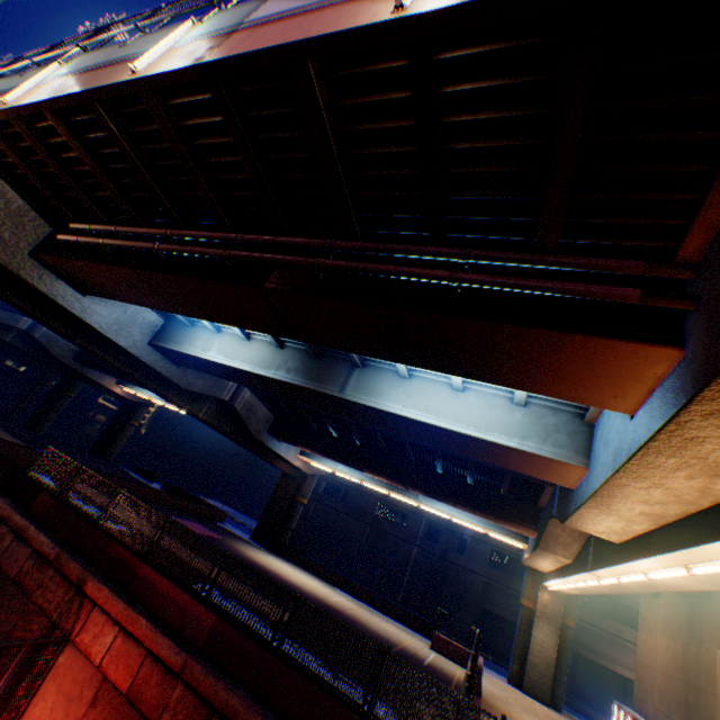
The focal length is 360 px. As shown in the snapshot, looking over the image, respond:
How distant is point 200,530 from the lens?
82.7 ft

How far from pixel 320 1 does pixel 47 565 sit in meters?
16.1

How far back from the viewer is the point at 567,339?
5344 mm

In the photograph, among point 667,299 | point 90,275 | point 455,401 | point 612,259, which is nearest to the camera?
point 667,299

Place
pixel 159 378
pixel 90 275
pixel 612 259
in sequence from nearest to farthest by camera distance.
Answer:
pixel 612 259 → pixel 90 275 → pixel 159 378

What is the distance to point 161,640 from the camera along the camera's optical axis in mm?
9055

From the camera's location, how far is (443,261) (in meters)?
6.67

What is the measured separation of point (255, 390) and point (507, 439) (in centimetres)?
1733

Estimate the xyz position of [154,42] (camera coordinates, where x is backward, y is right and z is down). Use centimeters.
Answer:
(-750, -428, -662)

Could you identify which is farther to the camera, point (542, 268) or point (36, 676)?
point (36, 676)

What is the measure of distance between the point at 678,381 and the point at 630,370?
840 millimetres

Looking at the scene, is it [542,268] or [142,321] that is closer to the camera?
[542,268]

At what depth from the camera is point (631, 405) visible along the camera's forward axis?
6090 millimetres

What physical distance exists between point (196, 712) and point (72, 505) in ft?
27.7

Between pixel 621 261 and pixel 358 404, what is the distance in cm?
838

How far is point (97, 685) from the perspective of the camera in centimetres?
912

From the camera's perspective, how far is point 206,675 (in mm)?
8375

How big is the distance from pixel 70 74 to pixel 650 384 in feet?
44.8

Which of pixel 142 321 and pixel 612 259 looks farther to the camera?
pixel 142 321

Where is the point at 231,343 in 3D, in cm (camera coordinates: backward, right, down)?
(-1510, -540, -68)

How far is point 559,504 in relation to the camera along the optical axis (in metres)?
12.4

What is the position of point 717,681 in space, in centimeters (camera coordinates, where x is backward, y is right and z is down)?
(-1336, 1326, 1192)

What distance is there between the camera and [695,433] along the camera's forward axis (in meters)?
4.64
